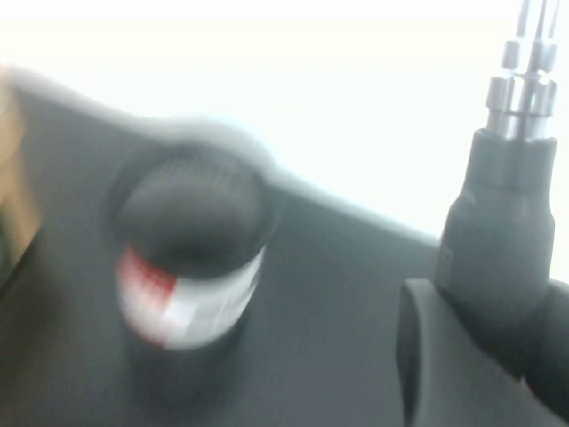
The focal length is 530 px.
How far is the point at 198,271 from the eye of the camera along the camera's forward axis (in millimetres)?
403

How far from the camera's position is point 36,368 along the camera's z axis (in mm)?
420

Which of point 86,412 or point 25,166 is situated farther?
point 25,166

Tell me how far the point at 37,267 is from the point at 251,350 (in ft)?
0.70

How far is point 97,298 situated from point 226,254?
0.16 meters

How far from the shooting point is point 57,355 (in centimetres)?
43.4

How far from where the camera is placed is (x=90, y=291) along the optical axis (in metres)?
0.49

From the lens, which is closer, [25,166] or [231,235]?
[231,235]

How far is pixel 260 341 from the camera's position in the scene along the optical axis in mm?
494

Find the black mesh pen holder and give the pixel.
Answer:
(191, 258)

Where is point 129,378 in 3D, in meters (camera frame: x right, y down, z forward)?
(-0.118, 0.127, 0.432)

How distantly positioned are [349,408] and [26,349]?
26.9 cm

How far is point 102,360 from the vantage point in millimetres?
440

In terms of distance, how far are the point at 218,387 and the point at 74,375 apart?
113mm

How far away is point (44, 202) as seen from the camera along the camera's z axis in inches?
22.66

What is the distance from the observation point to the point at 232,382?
0.45 metres

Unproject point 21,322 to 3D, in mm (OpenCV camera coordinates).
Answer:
(-214, 86, 452)
